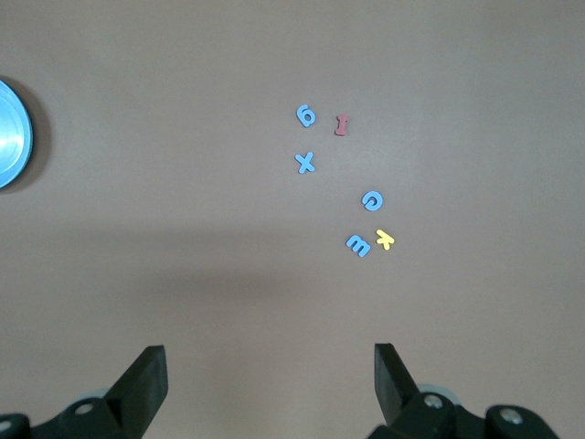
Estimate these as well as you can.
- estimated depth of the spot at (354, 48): 0.564 meters
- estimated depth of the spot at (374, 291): 0.610 meters
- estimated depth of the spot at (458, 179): 0.582 meters
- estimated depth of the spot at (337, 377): 0.632 meters
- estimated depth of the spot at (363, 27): 0.559 meters
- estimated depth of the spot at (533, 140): 0.569 meters
